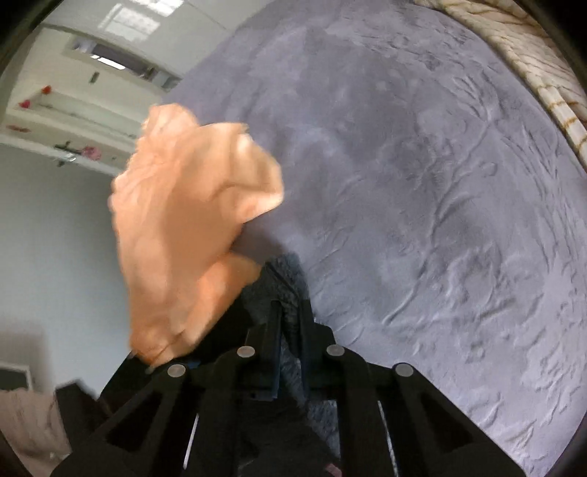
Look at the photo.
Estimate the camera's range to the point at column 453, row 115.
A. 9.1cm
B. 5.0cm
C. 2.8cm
A
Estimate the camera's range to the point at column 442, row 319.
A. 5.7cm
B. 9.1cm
B
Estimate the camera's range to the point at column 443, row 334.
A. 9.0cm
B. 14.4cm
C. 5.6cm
A
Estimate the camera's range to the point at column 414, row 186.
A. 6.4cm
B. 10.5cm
B
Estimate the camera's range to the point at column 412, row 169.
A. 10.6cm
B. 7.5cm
A
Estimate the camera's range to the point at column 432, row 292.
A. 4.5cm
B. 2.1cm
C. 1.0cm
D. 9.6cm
D
